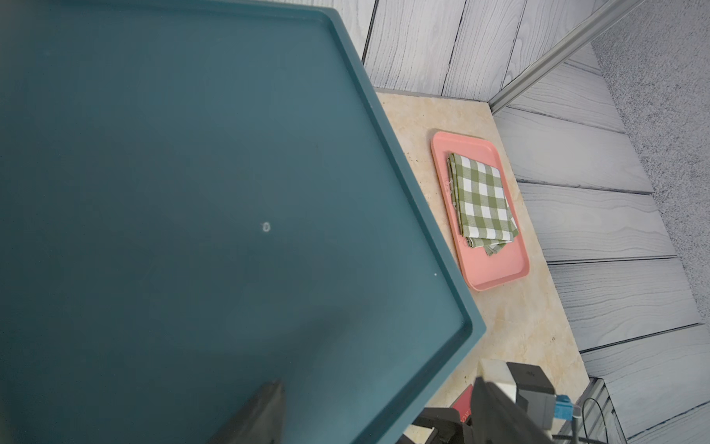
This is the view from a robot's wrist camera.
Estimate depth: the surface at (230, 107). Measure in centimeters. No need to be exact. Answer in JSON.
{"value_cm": 13}
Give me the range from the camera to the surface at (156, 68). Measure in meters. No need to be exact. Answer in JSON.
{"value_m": 0.12}
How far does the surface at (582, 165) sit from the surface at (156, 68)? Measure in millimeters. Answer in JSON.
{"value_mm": 769}
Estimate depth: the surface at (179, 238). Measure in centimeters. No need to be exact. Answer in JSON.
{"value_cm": 11}
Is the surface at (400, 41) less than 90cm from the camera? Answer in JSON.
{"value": true}
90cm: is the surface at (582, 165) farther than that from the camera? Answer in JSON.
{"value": false}
